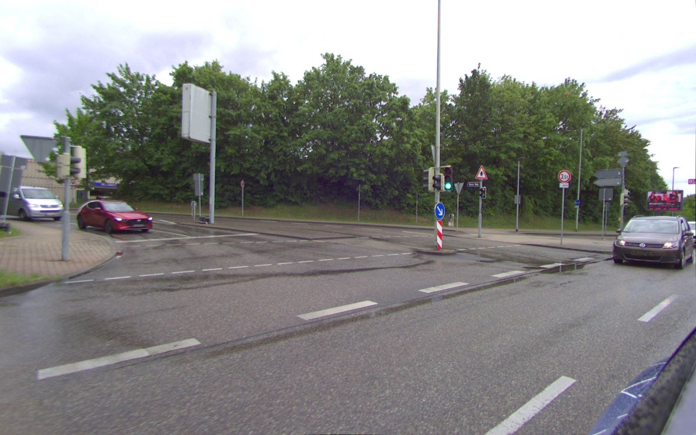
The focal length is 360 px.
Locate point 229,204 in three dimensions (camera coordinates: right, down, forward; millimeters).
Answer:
(-11192, -782, 35269)

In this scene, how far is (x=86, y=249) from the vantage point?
11.3 m

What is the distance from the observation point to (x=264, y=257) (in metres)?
11.0

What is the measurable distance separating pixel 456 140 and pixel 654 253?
2582cm

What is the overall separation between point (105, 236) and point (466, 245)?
14.8 metres

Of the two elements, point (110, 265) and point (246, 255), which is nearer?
point (110, 265)

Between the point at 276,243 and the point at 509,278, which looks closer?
the point at 509,278

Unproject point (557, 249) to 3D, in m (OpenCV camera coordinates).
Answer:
(9.27, 1.49, 15.57)

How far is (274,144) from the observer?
33192mm

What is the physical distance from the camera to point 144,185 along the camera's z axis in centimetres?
3622

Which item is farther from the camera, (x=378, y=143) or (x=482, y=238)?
(x=378, y=143)

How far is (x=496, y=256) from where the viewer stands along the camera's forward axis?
40.9 ft

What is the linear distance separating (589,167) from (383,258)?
36888 mm

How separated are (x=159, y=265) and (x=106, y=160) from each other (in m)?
36.8

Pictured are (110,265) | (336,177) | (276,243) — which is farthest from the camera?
(336,177)

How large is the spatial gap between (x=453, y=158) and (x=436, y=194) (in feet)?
12.6

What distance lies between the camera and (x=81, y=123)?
3752cm

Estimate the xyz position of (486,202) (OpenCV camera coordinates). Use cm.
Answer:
(1496, -113, 3766)

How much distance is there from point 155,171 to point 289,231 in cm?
2632

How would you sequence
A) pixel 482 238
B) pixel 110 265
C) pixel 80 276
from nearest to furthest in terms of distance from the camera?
pixel 80 276 → pixel 110 265 → pixel 482 238

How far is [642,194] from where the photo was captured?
193 feet

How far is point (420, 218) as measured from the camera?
3582 cm

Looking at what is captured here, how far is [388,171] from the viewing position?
120ft
